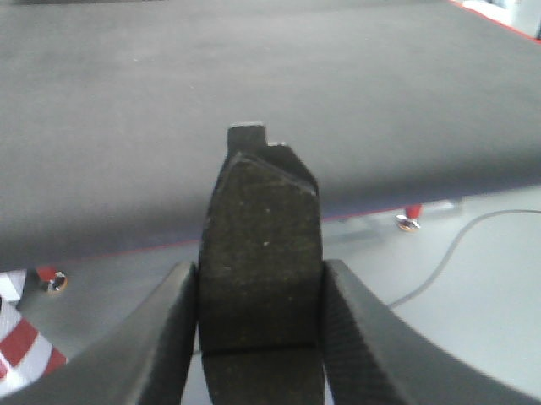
What's the camera's distance to the surface at [434, 164] in meters? Approx. 0.577 meters.
distance from the surface at [138, 180] to the surface at [434, 164] in meters? Approx. 0.401 meters.
What is the Euclidean distance between the surface at [486, 56] and the surface at [243, 366] in meters? Approx. 0.919 meters.
From where the camera stands, is the surface at [486, 56] or the surface at [532, 304] closer? The surface at [486, 56].
Estimate depth: the surface at [426, 271]. (in meters) Approx. 1.498 meters.
If I'm looking through this camera, how far away is the surface at [243, 366] in meters? Approx. 0.114 meters.
